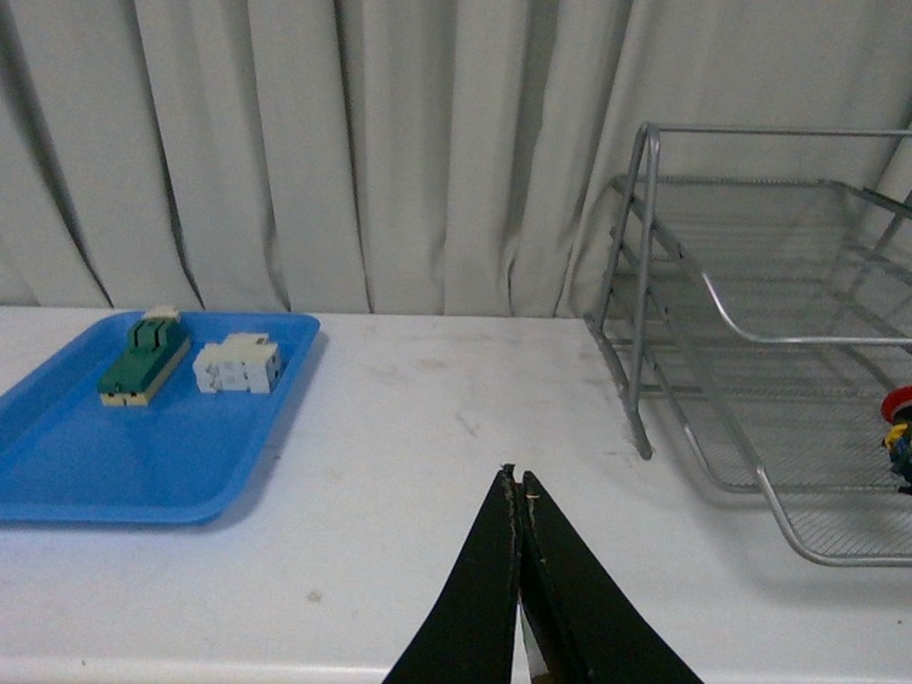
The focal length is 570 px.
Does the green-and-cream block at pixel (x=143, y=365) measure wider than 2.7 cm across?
Yep.
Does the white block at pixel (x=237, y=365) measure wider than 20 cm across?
Nope.
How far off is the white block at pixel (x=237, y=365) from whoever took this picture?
57.1 cm.
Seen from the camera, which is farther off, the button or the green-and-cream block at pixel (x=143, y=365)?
The green-and-cream block.
